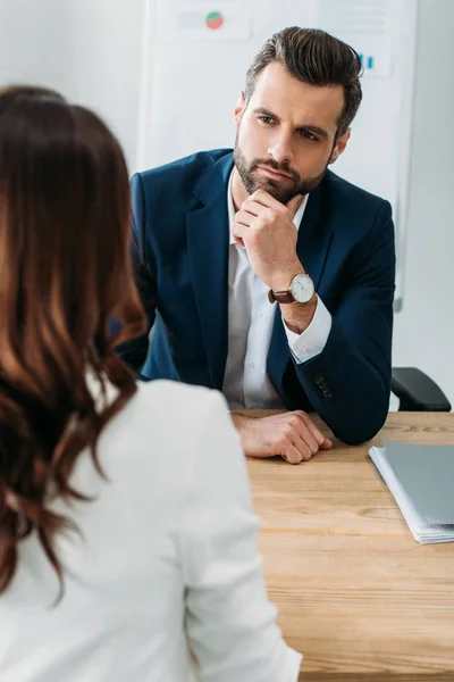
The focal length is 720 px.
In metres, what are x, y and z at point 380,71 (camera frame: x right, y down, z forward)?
(0.47, -0.82, 2.19)

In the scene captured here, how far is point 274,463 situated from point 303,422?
11cm

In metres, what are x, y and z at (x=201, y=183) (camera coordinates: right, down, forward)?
(-0.06, -0.35, 1.63)

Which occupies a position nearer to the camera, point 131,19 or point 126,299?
point 126,299

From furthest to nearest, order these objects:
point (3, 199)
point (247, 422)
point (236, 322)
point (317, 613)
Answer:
point (236, 322), point (247, 422), point (317, 613), point (3, 199)

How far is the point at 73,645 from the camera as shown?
2.03ft

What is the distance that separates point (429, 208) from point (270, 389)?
131 cm

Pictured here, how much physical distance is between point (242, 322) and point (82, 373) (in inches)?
40.2

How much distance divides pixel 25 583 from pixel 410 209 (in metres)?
2.27

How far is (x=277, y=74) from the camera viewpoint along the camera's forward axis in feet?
4.84

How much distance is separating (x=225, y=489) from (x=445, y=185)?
223cm

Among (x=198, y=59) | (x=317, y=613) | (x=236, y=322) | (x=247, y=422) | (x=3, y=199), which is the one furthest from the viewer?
(x=198, y=59)

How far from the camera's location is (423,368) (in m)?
2.80

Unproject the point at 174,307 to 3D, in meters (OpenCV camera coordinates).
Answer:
(-0.11, -0.07, 1.55)

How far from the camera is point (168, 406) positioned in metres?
0.63

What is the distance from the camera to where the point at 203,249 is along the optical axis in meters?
1.56

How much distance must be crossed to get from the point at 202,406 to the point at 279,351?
927 millimetres

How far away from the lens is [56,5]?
234cm

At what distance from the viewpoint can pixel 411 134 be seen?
7.35 ft

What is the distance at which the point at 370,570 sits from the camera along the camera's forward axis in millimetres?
965

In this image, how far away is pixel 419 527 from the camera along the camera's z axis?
3.48 feet

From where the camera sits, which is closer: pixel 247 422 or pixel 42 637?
pixel 42 637

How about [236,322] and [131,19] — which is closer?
[236,322]
